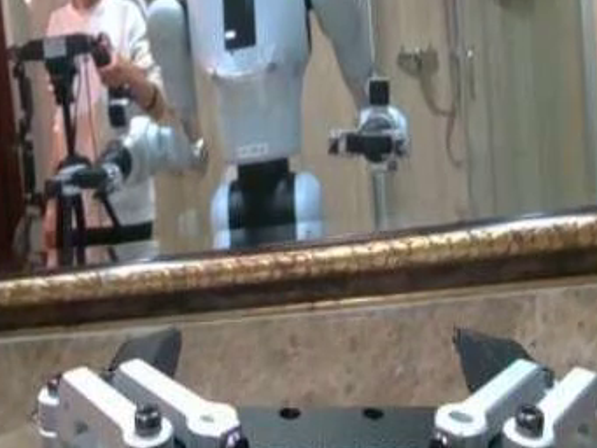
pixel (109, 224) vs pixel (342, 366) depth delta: 122.8 cm
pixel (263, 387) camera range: 58.7 cm
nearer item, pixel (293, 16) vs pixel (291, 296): Pixel (291, 296)
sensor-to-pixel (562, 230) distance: 52.3 cm
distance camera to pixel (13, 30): 207.2 cm
